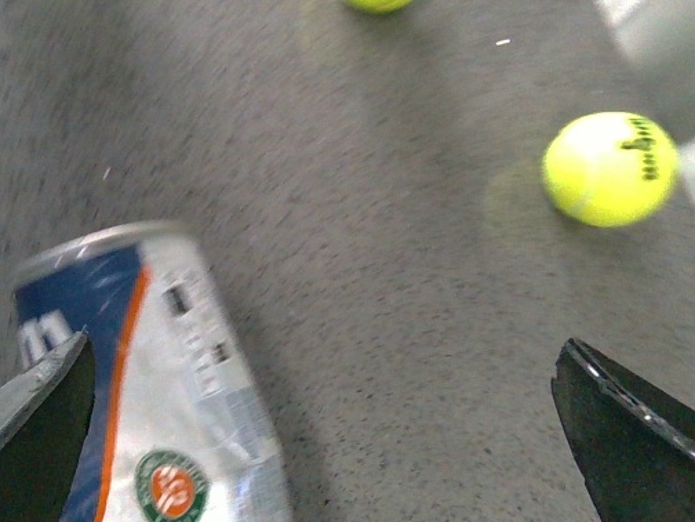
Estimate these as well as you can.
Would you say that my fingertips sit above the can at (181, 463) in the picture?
yes
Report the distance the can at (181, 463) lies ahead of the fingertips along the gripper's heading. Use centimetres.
4.4 cm
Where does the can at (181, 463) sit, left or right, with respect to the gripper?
left
